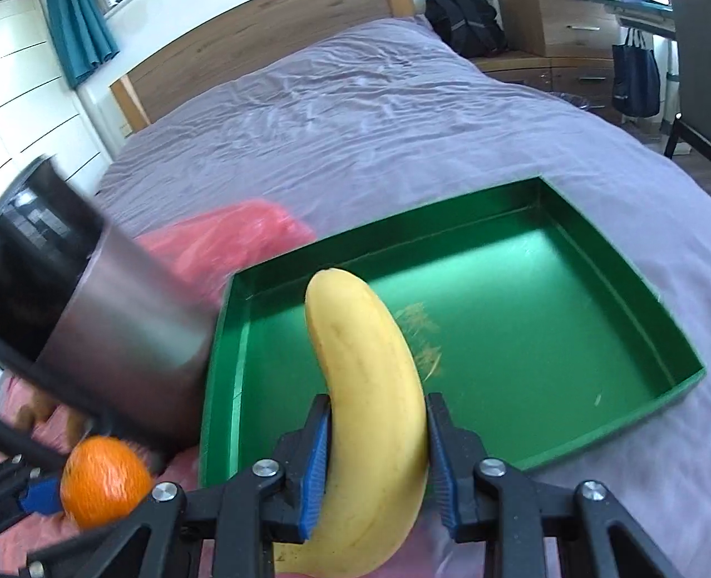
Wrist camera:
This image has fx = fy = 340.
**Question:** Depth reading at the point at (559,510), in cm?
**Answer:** 5.6 cm

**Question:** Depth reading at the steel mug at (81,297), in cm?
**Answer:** 15.6 cm

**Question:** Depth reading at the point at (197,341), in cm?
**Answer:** 24.0 cm

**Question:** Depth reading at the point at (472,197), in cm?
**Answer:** 27.6 cm

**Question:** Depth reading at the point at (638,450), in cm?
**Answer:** 12.3 cm

